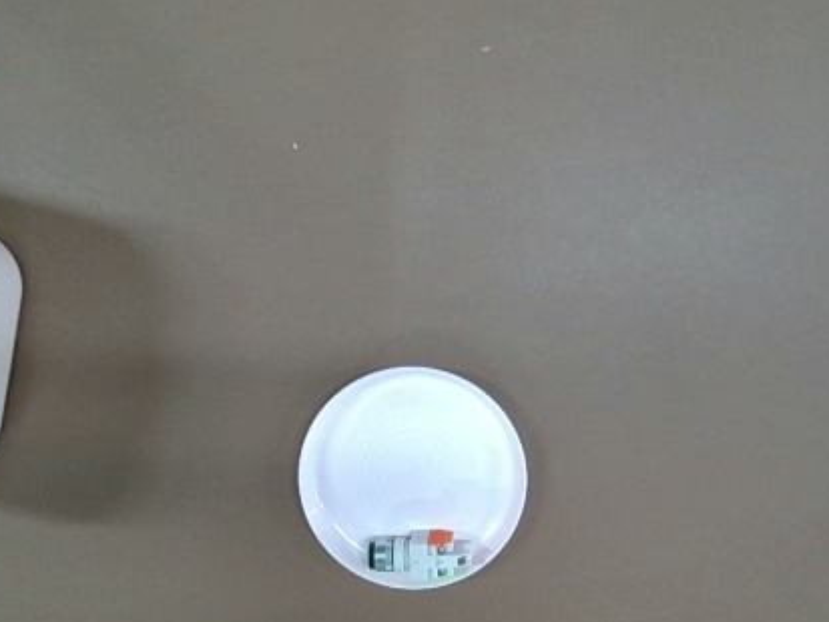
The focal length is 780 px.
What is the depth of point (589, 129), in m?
0.608
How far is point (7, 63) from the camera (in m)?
0.605
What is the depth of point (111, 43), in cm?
60.2
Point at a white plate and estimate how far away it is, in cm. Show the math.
Position in the image: (412, 450)
Opposite edges: (300, 478), (526, 478)
Apparent size = 526 − 300 = 226 px
Physical size ≈ 18.4 cm
Distance = focal length × physical size / apparent size = 780 × 18.4 / 226 = 63.5 cm
